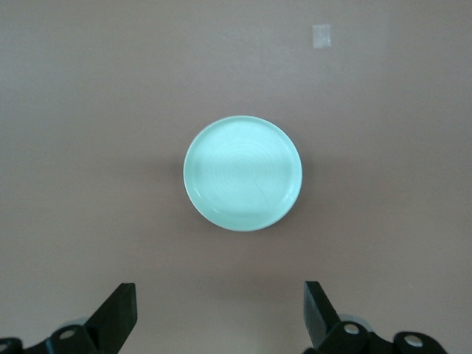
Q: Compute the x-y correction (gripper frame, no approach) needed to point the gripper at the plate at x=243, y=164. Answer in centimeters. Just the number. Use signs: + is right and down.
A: [2, -6]
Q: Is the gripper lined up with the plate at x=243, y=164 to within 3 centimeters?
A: no
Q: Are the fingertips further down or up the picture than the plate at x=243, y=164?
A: down
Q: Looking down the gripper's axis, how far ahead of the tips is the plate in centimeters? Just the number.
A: 30
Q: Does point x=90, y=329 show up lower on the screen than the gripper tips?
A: yes
